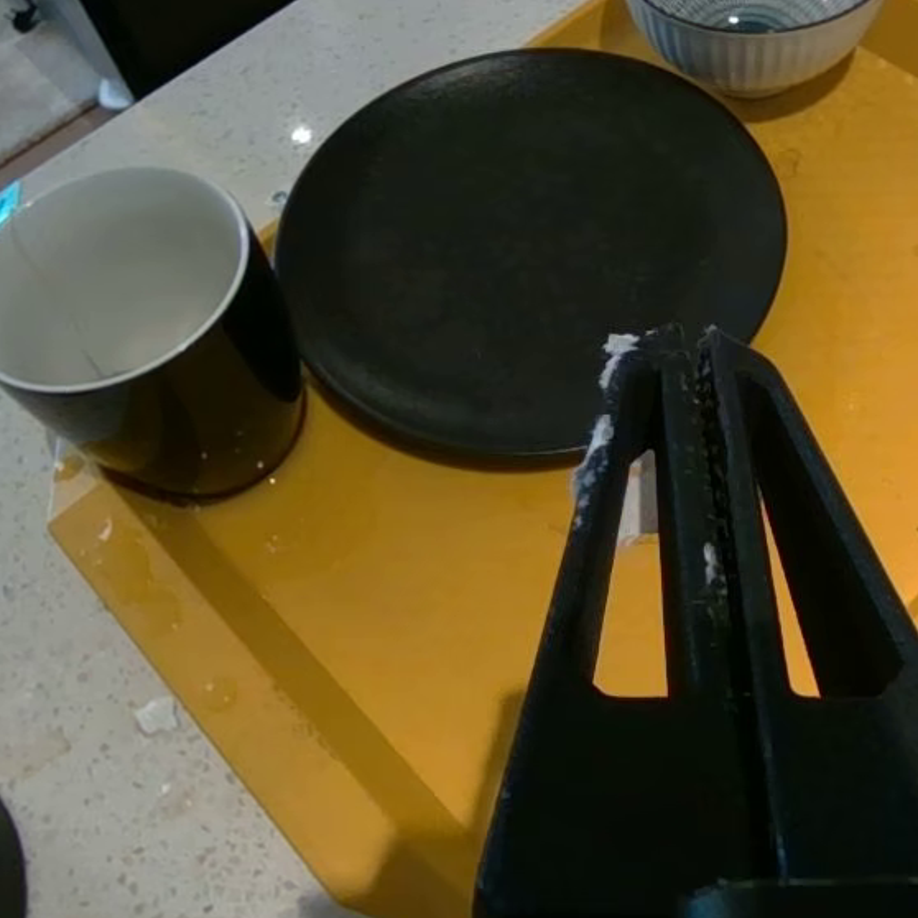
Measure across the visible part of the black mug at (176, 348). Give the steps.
Actual span ≈ 11.5 cm
Endpoints: (26, 208), (288, 453)
Span in the image = √((288 − 26)² + (453 − 208)²) = 359 px
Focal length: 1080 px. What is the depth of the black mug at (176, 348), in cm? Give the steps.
Depth = focal length × actual span / span in the image = 1080 × 11.5 / 359 = 34.6 cm
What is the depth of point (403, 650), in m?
0.351
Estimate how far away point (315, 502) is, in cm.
38.1
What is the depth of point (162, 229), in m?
0.351
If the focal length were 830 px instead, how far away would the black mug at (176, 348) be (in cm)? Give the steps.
Depth = focal length × actual span / span in the image = 830 × 11.5 / 359 = 26.6 cm
